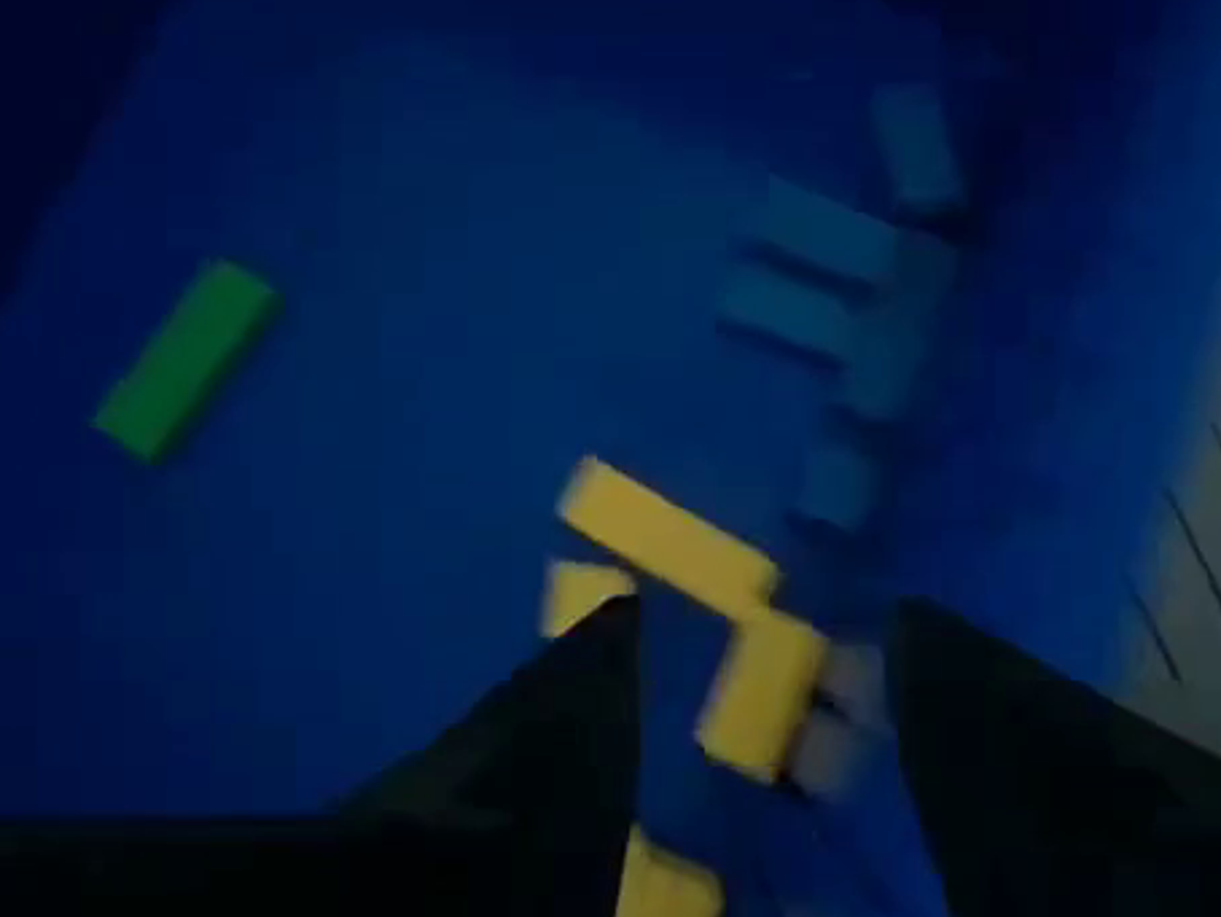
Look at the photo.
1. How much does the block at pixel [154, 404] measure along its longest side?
~8.9 centimeters
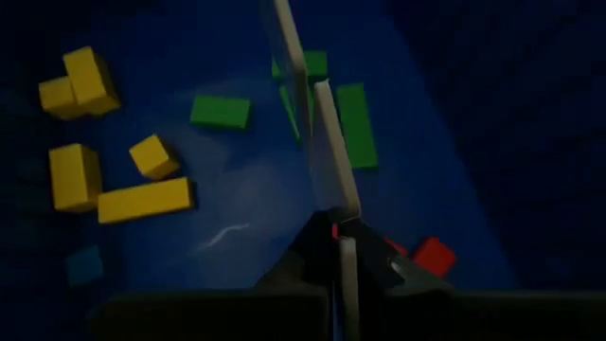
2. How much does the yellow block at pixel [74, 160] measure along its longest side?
~6.6 centimeters
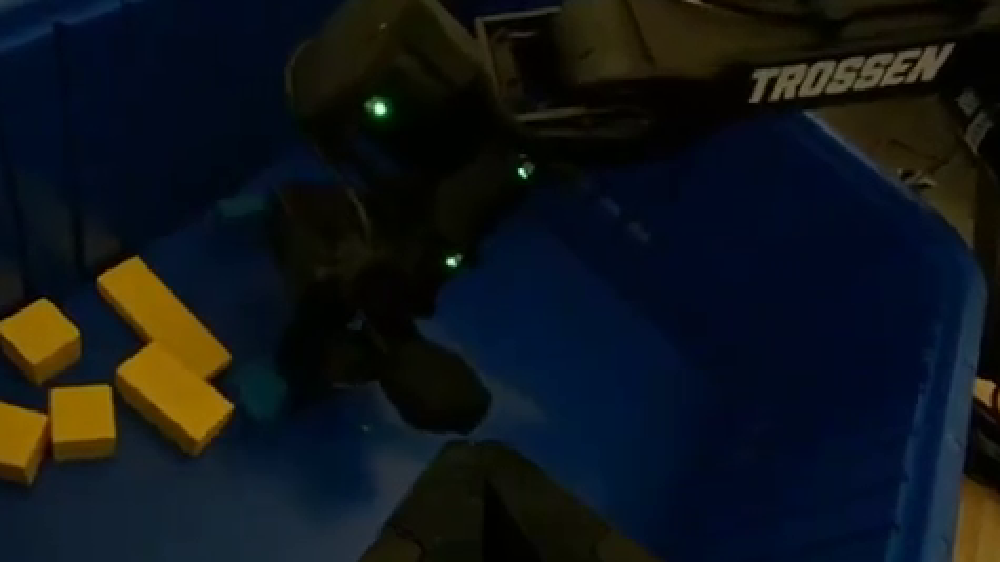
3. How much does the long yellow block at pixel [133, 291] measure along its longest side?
~8.8 centimeters
